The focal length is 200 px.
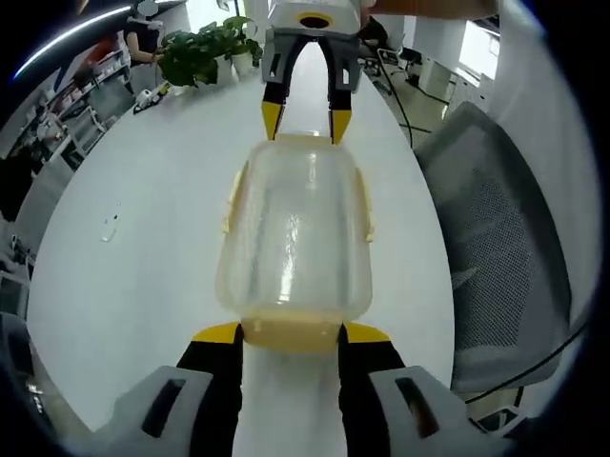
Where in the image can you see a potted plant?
(204, 47)

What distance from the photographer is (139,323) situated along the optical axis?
19.3 centimetres

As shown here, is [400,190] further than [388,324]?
Yes

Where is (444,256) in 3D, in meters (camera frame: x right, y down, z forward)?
(0.206, 0.037, 0.234)

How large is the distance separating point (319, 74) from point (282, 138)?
0.60 m

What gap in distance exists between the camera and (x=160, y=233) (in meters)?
0.26

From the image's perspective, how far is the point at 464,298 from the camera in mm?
205

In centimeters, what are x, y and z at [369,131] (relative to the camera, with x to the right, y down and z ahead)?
(14.4, -20.8, 37.1)

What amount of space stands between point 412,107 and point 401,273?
2.73 meters

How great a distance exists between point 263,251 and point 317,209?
2.82 inches

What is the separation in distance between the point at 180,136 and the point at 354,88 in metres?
0.43

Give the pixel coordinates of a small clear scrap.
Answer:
(110,227)

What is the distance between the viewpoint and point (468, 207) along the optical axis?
0.24 metres

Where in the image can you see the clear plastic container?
[295, 228]

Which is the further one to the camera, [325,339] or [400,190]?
[400,190]

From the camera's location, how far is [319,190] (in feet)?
0.72

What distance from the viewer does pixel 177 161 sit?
34.4 cm

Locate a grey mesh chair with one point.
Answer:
(496,239)

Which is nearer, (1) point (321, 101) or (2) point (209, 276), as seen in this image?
(2) point (209, 276)

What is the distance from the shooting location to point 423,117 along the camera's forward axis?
183.2 cm

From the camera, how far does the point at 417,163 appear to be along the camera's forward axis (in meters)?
0.34

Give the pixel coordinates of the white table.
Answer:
(144,286)
